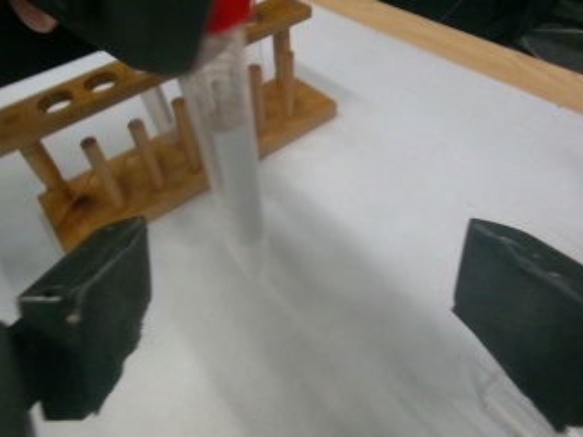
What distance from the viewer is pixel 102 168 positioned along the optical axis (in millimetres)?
236

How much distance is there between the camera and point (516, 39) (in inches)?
61.34

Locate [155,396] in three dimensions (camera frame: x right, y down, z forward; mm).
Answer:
(-71, 93, 203)

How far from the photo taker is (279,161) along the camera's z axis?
31.6 cm

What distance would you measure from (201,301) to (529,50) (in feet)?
5.890

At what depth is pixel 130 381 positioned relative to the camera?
20.8 centimetres

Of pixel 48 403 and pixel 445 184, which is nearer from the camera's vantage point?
pixel 48 403

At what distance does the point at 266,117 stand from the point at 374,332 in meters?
0.191

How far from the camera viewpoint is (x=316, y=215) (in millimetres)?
280

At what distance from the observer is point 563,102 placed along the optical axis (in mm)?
384

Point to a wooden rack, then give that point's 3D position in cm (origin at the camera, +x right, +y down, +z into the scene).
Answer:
[146,157], at (-9.4, -4.0, 25.2)

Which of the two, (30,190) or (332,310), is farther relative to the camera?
(30,190)

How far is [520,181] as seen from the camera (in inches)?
11.60

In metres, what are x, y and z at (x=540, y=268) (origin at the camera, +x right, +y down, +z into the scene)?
(0.045, 0.009, 0.075)

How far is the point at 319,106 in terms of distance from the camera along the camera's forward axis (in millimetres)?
335

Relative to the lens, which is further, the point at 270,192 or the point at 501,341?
the point at 270,192

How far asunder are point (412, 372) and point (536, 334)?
0.483 feet

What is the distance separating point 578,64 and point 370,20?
4.602ft
